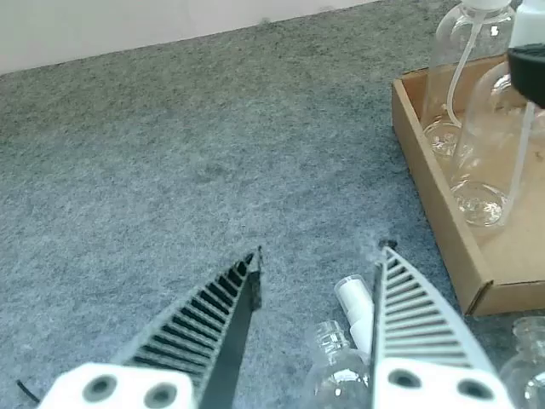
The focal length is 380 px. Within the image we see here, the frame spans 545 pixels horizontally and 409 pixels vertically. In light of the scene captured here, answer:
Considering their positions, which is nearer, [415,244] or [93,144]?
[415,244]

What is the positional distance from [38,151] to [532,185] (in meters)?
0.379

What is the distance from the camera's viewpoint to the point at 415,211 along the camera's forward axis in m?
0.237

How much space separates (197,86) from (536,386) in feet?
1.058

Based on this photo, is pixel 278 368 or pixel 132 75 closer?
pixel 278 368

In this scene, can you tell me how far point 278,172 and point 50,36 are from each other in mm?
308

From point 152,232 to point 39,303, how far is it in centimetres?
8.3

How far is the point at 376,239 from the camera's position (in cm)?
23.1

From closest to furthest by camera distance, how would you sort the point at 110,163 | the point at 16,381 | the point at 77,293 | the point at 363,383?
the point at 363,383 < the point at 16,381 < the point at 77,293 < the point at 110,163

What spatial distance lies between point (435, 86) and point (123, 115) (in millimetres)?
260

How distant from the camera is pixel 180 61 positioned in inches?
15.03

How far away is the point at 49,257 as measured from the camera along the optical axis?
0.881ft

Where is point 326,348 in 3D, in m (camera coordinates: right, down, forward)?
(0.028, 0.076, 0.200)

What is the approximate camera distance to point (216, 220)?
0.262 meters

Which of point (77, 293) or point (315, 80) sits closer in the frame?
point (77, 293)

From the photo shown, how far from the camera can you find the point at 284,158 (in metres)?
0.283

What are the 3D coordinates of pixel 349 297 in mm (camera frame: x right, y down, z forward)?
(41, 50, 204)

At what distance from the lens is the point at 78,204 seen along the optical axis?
0.293 m

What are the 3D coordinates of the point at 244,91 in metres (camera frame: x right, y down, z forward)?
(-0.024, -0.097, 0.338)

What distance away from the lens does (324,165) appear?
0.272 m

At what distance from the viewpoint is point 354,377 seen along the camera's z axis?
19.0cm

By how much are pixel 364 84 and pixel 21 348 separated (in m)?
0.304

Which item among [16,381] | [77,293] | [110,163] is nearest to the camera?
[16,381]
